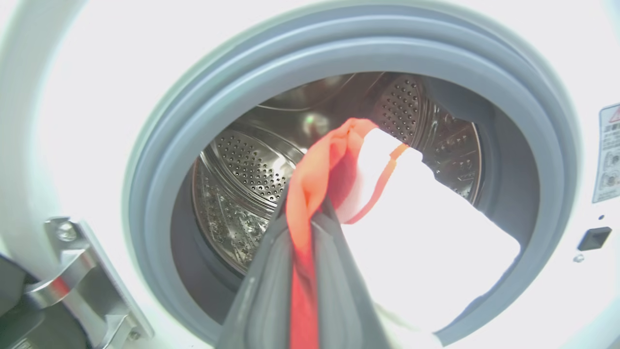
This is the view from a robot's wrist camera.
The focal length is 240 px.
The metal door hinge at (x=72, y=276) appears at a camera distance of 0.16 m.
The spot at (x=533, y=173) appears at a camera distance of 0.17 m.
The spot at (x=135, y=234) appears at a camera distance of 0.18 m.
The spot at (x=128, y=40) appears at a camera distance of 0.12 m.
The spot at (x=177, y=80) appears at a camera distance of 0.13 m.
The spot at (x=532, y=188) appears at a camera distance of 0.18 m.
